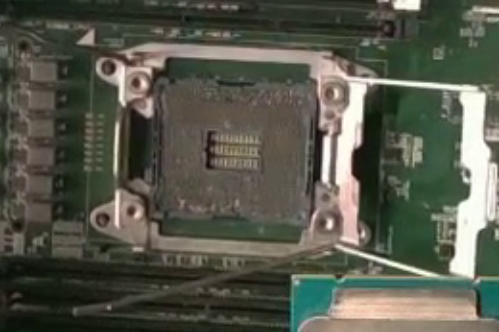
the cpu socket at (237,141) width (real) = 3.4 in
